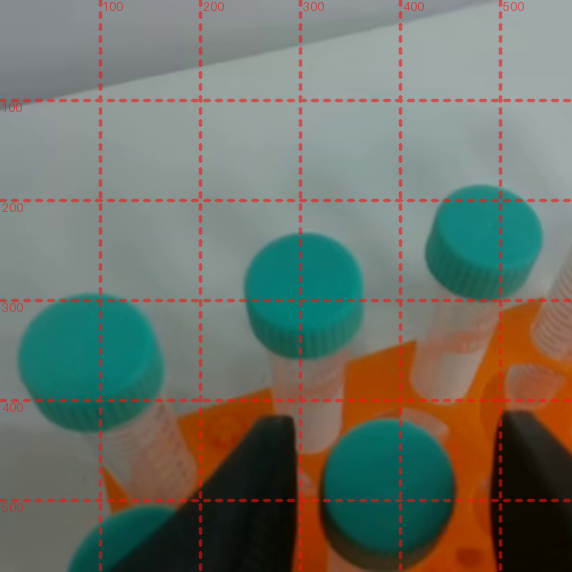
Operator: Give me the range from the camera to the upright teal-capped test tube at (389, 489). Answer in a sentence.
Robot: The scene depth at the upright teal-capped test tube at (389, 489) is 10.1 centimetres.
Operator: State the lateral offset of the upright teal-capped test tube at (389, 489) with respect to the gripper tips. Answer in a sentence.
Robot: The lateral move that lines the hand up with the upright teal-capped test tube at (389, 489) is 0.2 centimetres to the left.
